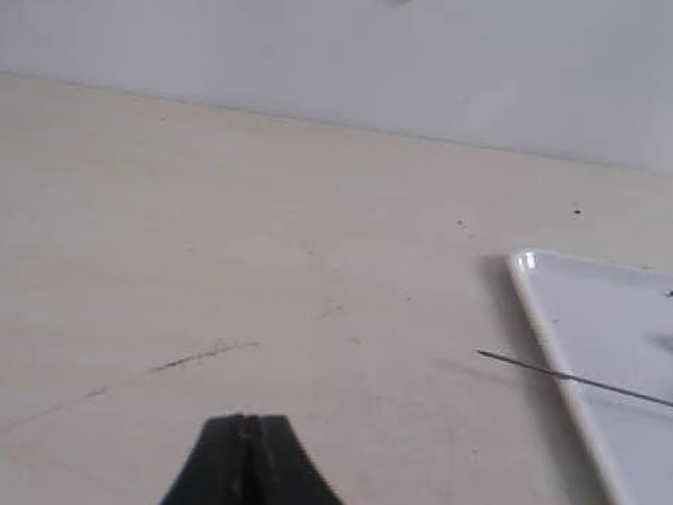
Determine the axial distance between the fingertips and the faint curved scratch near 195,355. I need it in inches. 9.7 in or so.
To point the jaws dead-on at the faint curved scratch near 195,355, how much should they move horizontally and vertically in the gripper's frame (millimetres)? It's 24 mm left and 103 mm down.
